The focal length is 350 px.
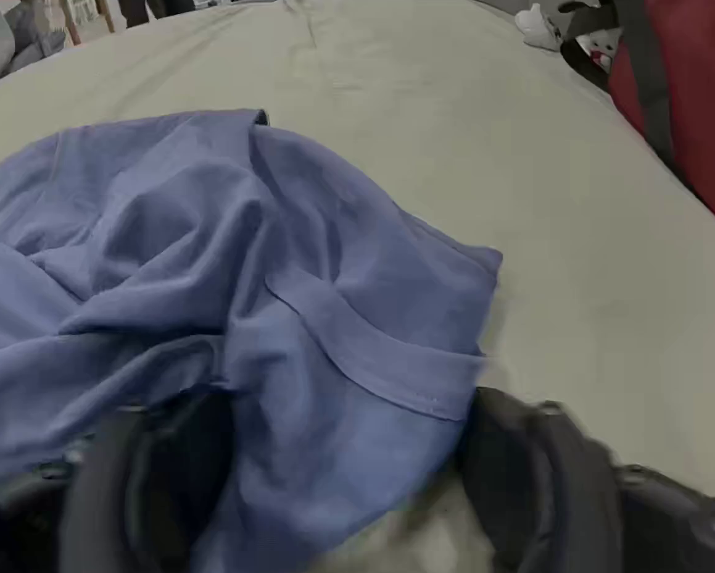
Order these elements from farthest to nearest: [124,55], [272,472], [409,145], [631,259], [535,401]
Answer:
[124,55] > [409,145] > [631,259] > [535,401] > [272,472]

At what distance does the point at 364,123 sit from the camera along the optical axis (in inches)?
8.73

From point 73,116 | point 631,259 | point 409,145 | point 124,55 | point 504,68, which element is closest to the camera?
point 631,259

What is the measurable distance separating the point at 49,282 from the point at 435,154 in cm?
22.4

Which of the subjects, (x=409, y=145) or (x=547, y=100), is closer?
(x=409, y=145)

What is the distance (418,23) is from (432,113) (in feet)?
1.027

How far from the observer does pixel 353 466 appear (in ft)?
0.310

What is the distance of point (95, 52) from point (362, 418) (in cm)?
74.0

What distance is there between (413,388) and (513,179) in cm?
15.0

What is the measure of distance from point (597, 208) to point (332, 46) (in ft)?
1.064

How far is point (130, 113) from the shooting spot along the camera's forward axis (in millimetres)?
241

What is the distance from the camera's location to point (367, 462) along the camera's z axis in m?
0.095

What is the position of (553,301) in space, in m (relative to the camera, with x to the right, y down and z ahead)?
(0.087, 0.009, 0.142)

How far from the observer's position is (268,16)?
1.492 feet

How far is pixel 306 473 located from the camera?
9.4cm

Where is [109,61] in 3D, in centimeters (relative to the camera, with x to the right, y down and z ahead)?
(-37.8, -32.4, 36.4)

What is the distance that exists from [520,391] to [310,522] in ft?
0.276

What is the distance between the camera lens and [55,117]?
0.827 ft

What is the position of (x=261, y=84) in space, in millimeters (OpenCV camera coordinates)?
(-84, -174, 264)

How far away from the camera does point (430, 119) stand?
0.229m

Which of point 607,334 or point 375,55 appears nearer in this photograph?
point 607,334

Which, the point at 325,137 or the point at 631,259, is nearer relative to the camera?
the point at 631,259

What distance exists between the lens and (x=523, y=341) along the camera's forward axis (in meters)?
0.131
